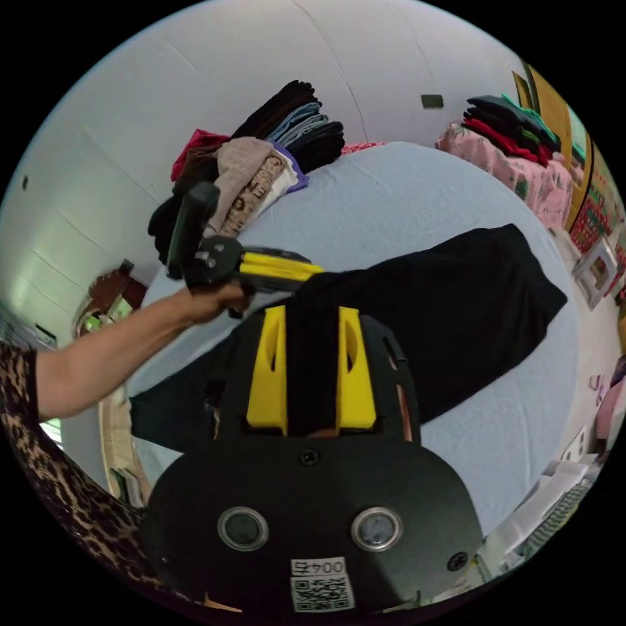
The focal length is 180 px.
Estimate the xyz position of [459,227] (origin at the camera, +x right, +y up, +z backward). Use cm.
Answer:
(27.5, 16.3, -26.0)

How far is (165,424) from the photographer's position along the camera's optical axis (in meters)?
0.31

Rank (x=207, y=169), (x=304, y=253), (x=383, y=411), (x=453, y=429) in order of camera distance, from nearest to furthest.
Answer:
1. (x=383, y=411)
2. (x=453, y=429)
3. (x=304, y=253)
4. (x=207, y=169)

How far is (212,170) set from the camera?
1.680ft

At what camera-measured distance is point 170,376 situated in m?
0.37

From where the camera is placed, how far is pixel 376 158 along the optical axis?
479 millimetres

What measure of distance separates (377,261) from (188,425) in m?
0.49

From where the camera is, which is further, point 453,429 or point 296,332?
point 296,332

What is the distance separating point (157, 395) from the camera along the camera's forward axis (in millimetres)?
365

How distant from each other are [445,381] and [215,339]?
41.5 cm

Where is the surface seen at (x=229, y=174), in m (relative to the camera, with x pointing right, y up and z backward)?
(-0.239, 0.396, -0.408)

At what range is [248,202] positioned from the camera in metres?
0.46

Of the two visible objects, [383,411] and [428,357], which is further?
[428,357]

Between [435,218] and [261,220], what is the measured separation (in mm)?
470

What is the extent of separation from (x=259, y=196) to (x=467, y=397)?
64.3cm

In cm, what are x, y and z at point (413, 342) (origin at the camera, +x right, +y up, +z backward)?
(12.3, -3.5, -20.2)

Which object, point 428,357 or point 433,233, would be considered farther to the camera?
point 433,233

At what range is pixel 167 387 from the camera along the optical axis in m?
0.36

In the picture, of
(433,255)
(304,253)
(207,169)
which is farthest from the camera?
(207,169)

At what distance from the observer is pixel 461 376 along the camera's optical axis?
16.8cm

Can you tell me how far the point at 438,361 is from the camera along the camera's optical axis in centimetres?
18.4

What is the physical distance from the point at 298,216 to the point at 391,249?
272 millimetres

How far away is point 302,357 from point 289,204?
0.47 metres
